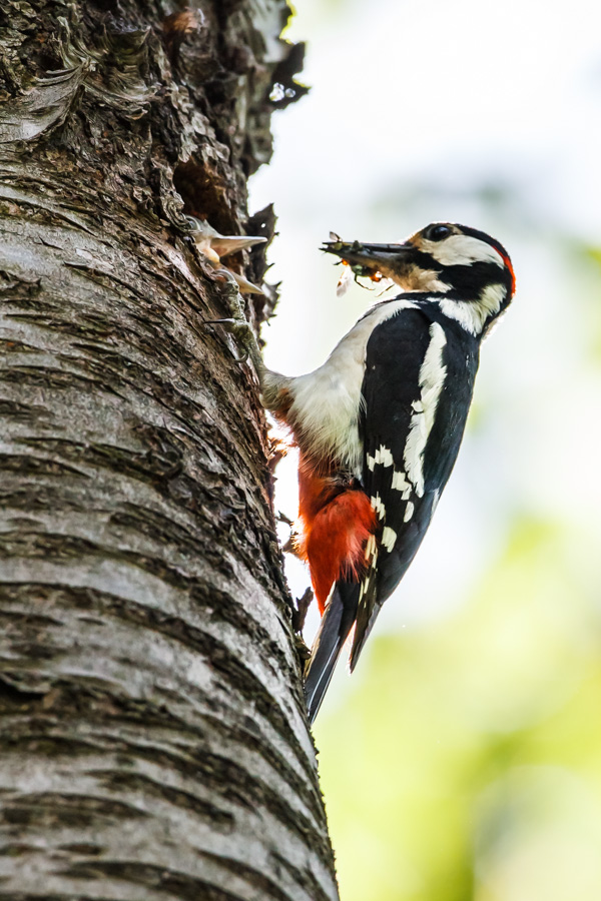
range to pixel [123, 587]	330 mm
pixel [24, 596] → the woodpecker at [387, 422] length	253 mm
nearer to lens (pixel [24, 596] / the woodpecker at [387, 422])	pixel [24, 596]
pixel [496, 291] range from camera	654 mm
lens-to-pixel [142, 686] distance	319 mm
